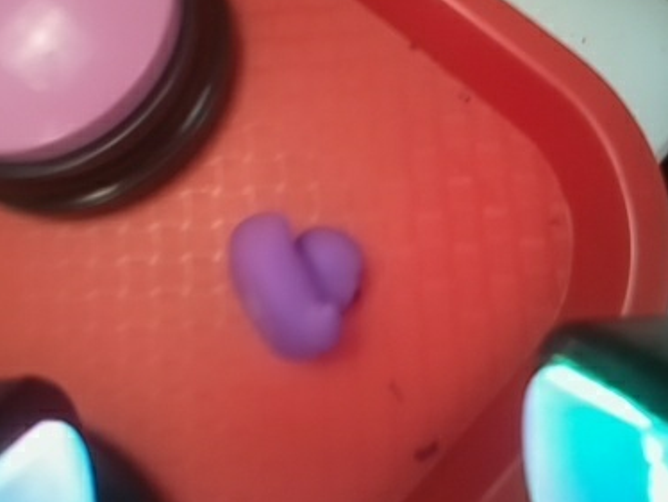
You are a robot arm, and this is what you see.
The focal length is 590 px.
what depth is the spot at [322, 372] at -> That's 5.5 in.
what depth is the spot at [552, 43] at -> That's 5.1 in.
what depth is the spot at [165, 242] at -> That's 5.6 in.
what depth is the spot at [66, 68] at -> That's 4.6 in.
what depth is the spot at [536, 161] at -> That's 5.6 in.
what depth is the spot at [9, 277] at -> That's 5.7 in.
